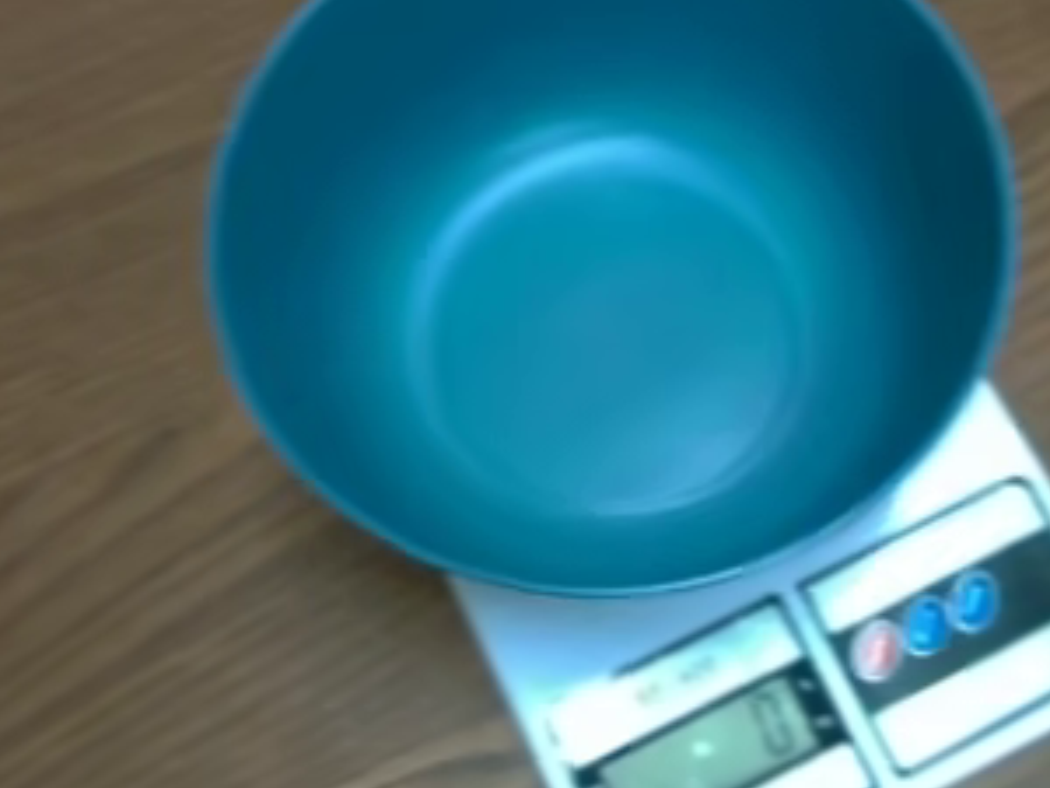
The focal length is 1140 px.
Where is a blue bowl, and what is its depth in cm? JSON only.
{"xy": [610, 201], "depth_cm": 30.4}
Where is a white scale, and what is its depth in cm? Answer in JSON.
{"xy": [750, 709], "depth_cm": 28.8}
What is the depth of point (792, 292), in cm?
30.3
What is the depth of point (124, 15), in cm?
37.7
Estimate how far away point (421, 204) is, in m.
0.29
